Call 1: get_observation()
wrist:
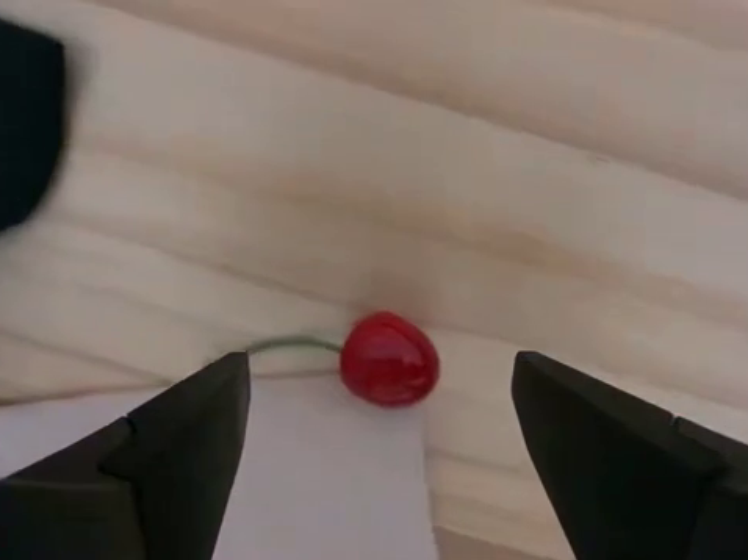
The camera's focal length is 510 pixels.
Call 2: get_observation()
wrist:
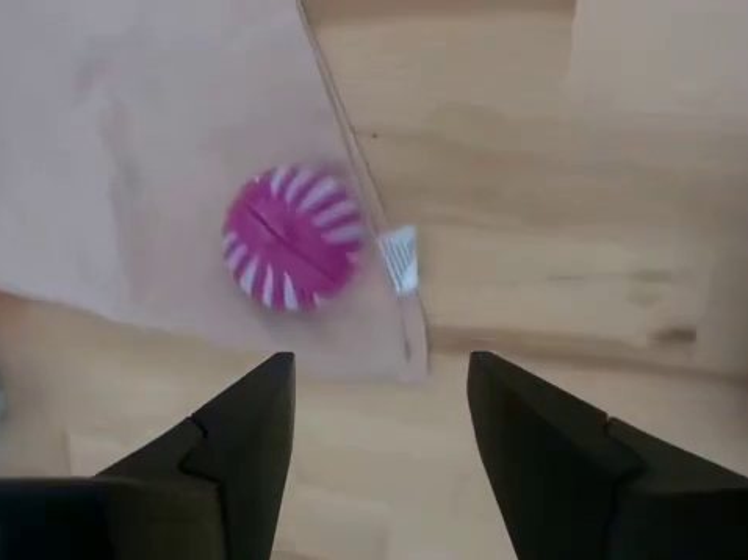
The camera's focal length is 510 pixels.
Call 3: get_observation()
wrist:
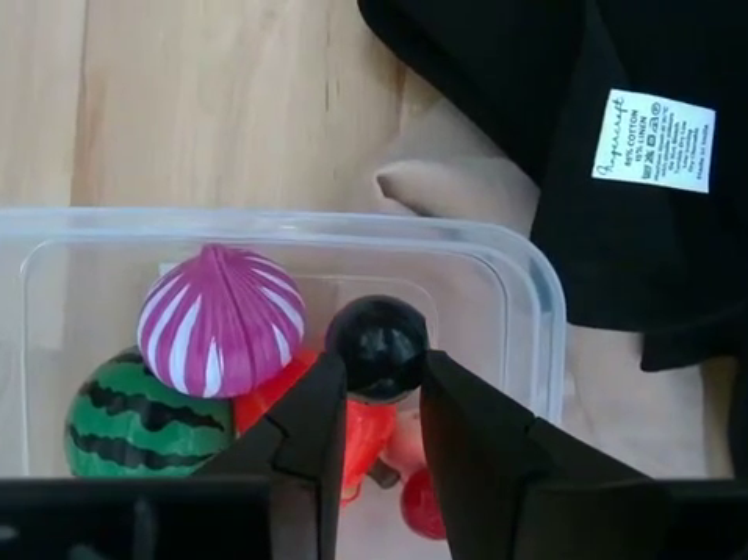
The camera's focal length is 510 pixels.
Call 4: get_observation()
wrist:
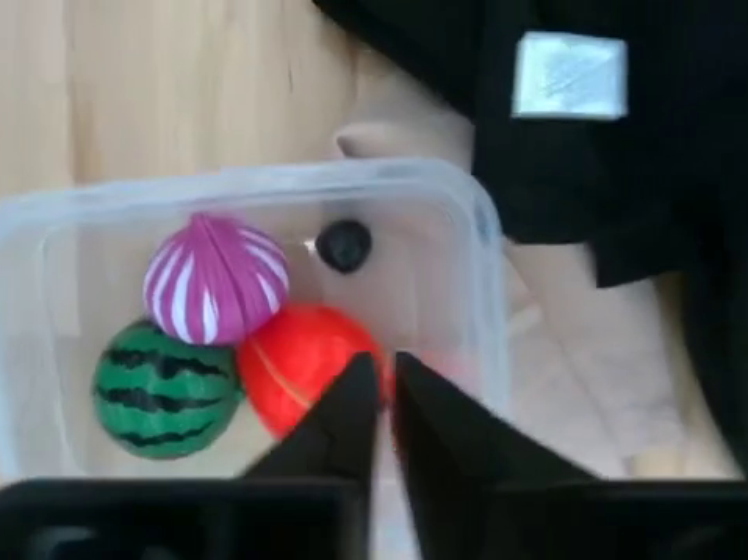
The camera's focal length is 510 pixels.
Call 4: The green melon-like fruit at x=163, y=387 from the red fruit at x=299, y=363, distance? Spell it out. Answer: Five centimetres.
